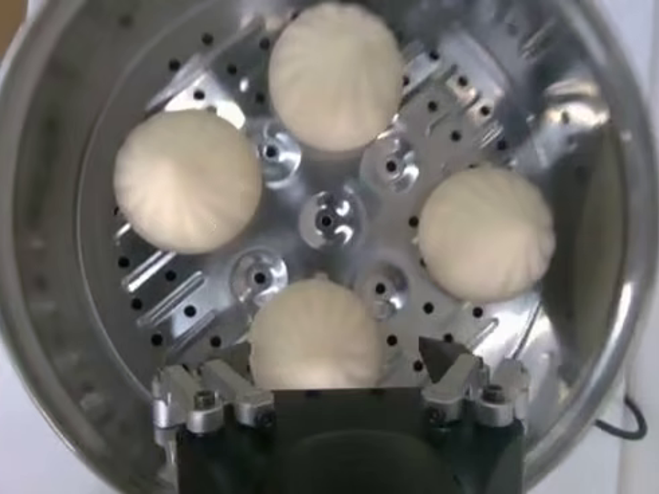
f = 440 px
- Do you think the spot at pixel [23, 455] or the spot at pixel [78, 377] is closer to the camera?
a. the spot at pixel [78, 377] b. the spot at pixel [23, 455]
- a.
- Could you check which is nearer to the camera, the spot at pixel [27, 160] or the spot at pixel [342, 227]?
a. the spot at pixel [342, 227] b. the spot at pixel [27, 160]
- b.
- Need the closer of the spot at pixel [486, 318] and the spot at pixel [588, 138] to the camera.
a. the spot at pixel [588, 138] b. the spot at pixel [486, 318]
- a.
- What distance separates the spot at pixel [372, 165] from the camera?
a. 10 centimeters b. 43 centimeters c. 26 centimeters d. 16 centimeters
- c.
- What is the distance between the spot at pixel [372, 165] and the spot at pixel [27, 160], measured point to point?
a. 11 centimeters b. 17 centimeters c. 47 centimeters d. 29 centimeters
- b.
